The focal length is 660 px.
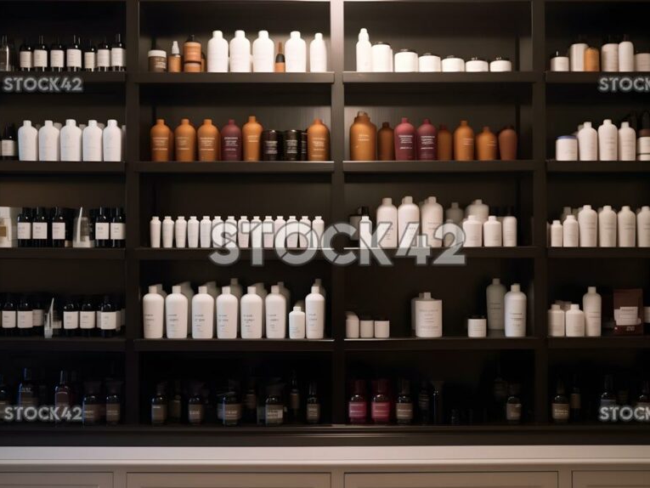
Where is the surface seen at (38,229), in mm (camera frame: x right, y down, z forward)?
(-1194, -62, 2759)

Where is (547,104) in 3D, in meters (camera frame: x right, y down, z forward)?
(1.03, -0.65, 3.02)

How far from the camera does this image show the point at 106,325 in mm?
2760

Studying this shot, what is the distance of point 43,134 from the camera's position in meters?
2.78

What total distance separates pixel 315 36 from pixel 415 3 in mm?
444

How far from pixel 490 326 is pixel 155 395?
1.47 meters

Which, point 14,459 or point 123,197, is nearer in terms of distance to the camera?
point 14,459

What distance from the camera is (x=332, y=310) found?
8.93 feet

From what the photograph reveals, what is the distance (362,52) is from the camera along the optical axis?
278 centimetres

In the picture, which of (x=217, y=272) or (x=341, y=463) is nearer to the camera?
(x=341, y=463)

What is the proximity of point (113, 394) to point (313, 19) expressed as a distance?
72.8 inches

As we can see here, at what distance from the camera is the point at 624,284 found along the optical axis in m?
3.02

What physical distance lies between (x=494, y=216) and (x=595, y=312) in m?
0.58

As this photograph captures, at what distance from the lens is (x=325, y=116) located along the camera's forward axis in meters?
3.06

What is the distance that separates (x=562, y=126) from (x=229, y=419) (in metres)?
1.99

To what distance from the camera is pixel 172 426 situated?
8.98ft

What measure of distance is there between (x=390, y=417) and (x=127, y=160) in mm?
1546

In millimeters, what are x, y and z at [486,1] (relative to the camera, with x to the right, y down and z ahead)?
(677, -1016, 2736)

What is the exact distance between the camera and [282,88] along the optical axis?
2.86m

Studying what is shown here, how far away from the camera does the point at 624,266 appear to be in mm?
3017
